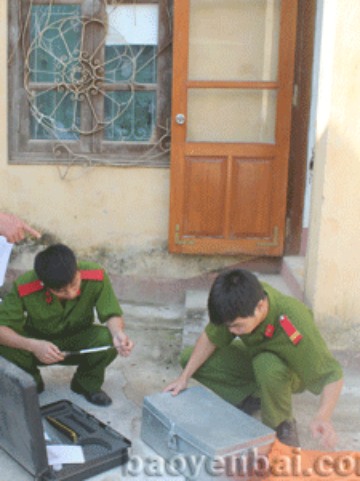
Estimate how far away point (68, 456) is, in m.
2.176
